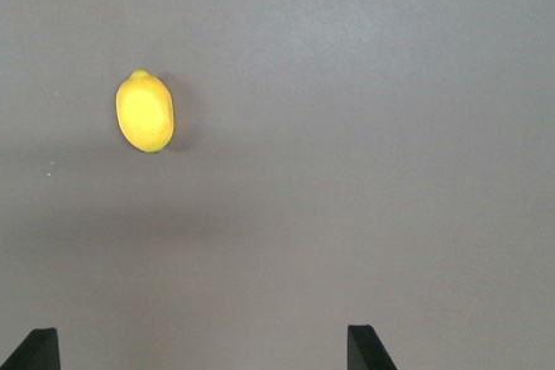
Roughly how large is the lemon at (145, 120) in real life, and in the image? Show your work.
True size ≈ 8.6 cm
Edges: (145, 71), (145, 150)
Apparent size = 150 - 71 = 79 px
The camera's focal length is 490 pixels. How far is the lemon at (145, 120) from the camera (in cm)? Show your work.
Depth = focal length · true size / apparent size = 490 · 8.6 / 79 = 53.3 cm
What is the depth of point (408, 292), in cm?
60.0
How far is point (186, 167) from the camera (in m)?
0.58
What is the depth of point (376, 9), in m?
0.54
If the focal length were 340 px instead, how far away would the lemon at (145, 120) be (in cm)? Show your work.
Depth = focal length · true size / apparent size = 340 · 8.6 / 79 = 37.0 cm
